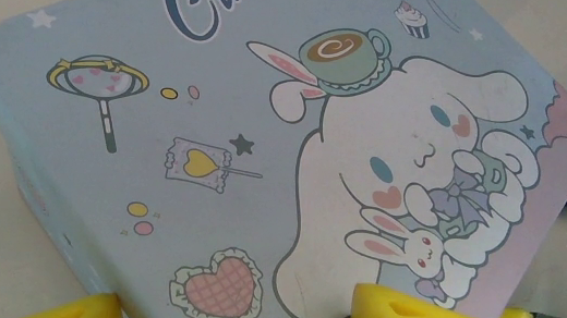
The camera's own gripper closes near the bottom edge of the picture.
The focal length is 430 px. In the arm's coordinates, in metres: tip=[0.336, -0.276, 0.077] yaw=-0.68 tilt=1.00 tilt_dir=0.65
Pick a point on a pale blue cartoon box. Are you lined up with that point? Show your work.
Pale blue cartoon box: at (265, 125)
Going straight down, the gripper lands at: (233, 314)
Gap right in the image ≈ 0.005 m
Gap up in the image ≈ 0.043 m
Image right, in the arm's axes = (cos(yaw), sin(yaw)) = (cos(-0.68), sin(-0.68)) = (0.778, -0.629)
Image up, in the arm's axes = (-sin(yaw), cos(yaw)) = (0.629, 0.778)
Move = gap right * image right + gap up * image up = 0.005 * (0.778, -0.629) + 0.043 * (0.629, 0.778) = (0.031, 0.030) m
Goal = tip + move = (0.336, -0.276) + (0.031, 0.030) = (0.367, -0.246) m
Length of the move = sqrt(0.031^2 + 0.030^2) = 0.043 m
Lined up (within 0.02 m)? 0.043 >= 0.02, so no
